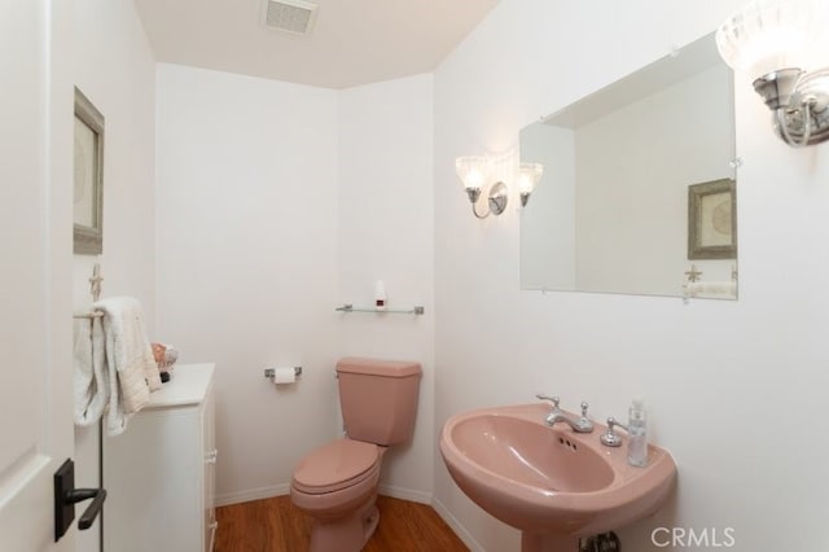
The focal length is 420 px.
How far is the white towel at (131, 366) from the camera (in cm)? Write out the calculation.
Opposite edges: (107, 298), (121, 433)
Physical size ≈ 36.8 cm
Size in pixels = √((121 - 107)² + (433 - 298)²) = 136 px
Distance = focal length · physical size / size in pixels = 420 · 36.8 / 136 = 113.6 cm
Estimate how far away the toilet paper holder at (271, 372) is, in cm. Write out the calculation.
Opposite edges: (263, 373), (302, 371)
Physical size ≈ 23.0 cm
Size in pixels = √((302 - 263)² + (373 - 371)²) = 39 px
Distance = focal length · physical size / size in pixels = 420 · 23.0 / 39 = 247.7 cm
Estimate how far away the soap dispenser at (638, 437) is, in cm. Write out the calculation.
Opposite edges: (636, 400), (637, 467)
Physical size ≈ 17.1 cm
Size in pixels = √((637 - 636)² + (467 - 400)²) = 67 px
Distance = focal length · physical size / size in pixels = 420 · 17.1 / 67 = 107.2 cm
